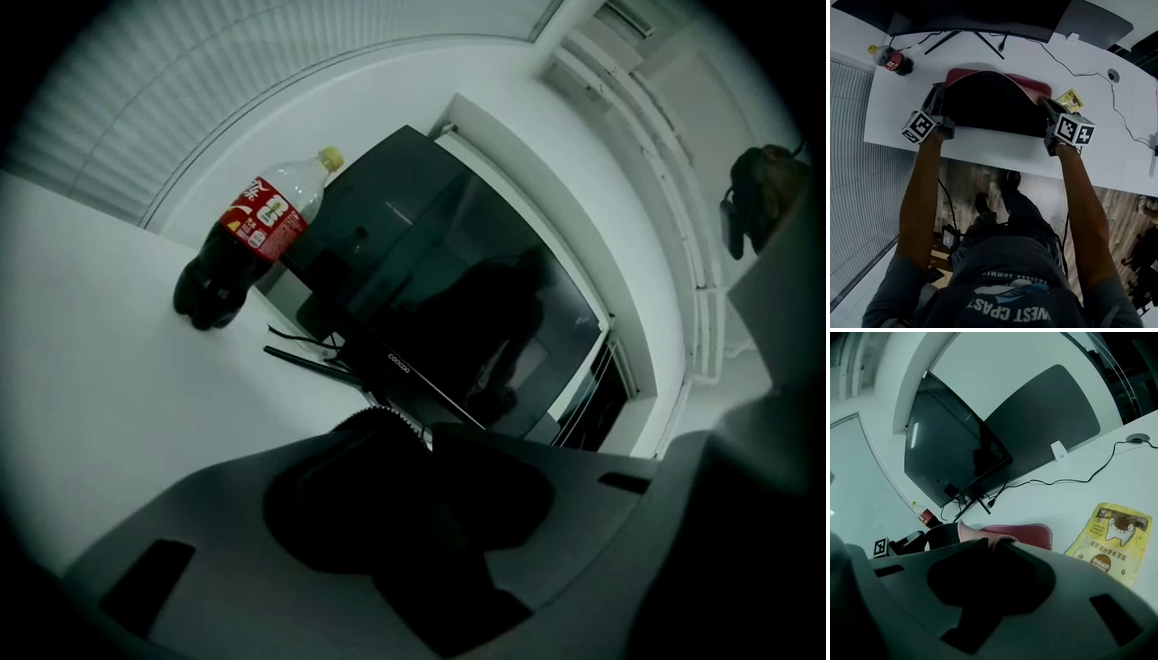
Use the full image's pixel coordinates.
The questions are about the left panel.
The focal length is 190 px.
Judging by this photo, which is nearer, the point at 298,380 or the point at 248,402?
the point at 248,402

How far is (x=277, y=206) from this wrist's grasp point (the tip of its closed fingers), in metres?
0.224

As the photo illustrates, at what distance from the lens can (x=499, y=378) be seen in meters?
0.331

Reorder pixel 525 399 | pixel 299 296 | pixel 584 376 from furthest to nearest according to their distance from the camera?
pixel 584 376 > pixel 299 296 > pixel 525 399

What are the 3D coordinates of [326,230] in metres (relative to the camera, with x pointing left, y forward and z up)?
(0.140, 0.294, 0.169)

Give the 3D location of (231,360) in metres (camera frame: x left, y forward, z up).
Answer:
(0.193, 0.166, -0.035)

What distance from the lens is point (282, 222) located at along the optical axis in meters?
0.161

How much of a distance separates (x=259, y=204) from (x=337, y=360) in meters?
0.319

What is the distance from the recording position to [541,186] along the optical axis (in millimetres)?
641

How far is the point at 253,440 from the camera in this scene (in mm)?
119

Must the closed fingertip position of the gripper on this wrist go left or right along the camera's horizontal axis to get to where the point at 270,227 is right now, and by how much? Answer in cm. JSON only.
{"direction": "left", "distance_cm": 14.5}

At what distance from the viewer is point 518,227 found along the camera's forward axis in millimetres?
316

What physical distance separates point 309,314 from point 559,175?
1.046m

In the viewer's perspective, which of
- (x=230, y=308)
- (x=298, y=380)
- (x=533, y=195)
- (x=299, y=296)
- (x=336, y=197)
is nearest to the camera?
(x=230, y=308)

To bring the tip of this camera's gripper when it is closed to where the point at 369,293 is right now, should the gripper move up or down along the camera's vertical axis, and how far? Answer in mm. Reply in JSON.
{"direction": "up", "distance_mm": 112}

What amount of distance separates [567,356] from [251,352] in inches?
21.55

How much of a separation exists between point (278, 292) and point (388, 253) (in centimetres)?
30.1

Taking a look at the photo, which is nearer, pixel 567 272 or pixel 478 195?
pixel 478 195

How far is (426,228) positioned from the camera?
0.306 metres

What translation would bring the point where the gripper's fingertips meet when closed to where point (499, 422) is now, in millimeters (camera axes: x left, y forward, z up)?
(-165, 228, -130)

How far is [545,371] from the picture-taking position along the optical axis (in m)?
0.338

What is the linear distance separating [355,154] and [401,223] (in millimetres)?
429

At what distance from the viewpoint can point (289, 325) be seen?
1.240 feet

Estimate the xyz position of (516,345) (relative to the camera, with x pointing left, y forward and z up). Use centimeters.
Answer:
(-19.5, 32.9, -3.1)

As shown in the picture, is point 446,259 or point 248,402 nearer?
point 248,402

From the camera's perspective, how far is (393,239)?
0.995 feet

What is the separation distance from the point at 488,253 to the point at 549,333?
0.649ft
